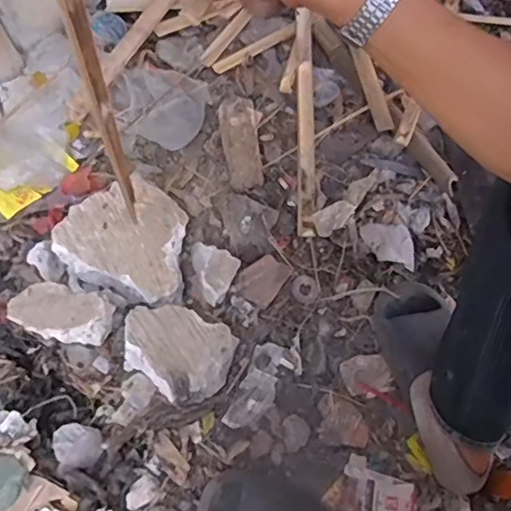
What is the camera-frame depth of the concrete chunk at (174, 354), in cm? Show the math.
Opposite edges: (124, 344), (238, 344)
True size parallel to the image plane ≈ 16.7 cm
Size in pixels = 238 − 124 = 114 px
Focal length ≈ 570 px
Distance from the camera = focal length × true size ÷ size in pixels = 570 × 16.7 ÷ 114 = 83.5 cm
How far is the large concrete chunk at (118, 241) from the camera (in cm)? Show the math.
Opposite edges: (50, 234), (186, 234)
True size parallel to the image plane ≈ 22.0 cm
Size in pixels = 186 − 50 = 136 px
Distance from the camera = focal length × true size ÷ size in pixels = 570 × 22.0 ÷ 136 = 92.2 cm
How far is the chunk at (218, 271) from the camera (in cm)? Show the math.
Opposite edges: (214, 245), (214, 307)
True size parallel to the image plane ≈ 9.7 cm
Size in pixels = 307 − 245 = 62 px
Distance from the camera = focal length × true size ÷ size in pixels = 570 × 9.7 ÷ 62 = 89.2 cm
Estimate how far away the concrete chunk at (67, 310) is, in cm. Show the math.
Opposite edges: (7, 303), (112, 327)
True size parallel to the image plane ≈ 16.2 cm
Size in pixels = √((112 − 7)² + (327 − 303)²) = 108 px
Distance from the camera = focal length × true size ÷ size in pixels = 570 × 16.2 ÷ 108 = 85.5 cm
